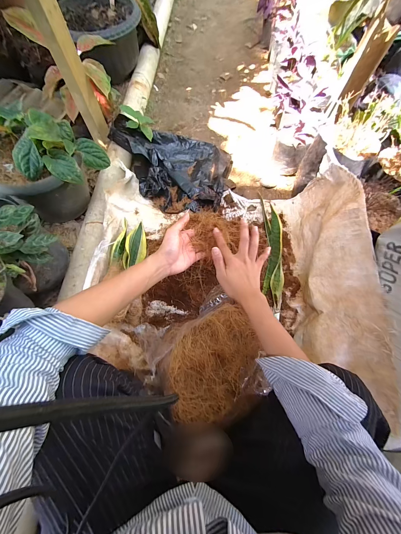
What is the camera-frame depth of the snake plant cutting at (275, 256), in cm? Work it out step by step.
Edges: (271, 204), (273, 312)
Real span across the line of sight ~ 34.1 cm
Apparent span = sqrt((273 - 271)**2 + (312 - 204)**2) = 108 px
Focal length ~ 220 px
Depth = focal length * real span / apparent span = 220 * 34.1 / 108 = 69.5 cm
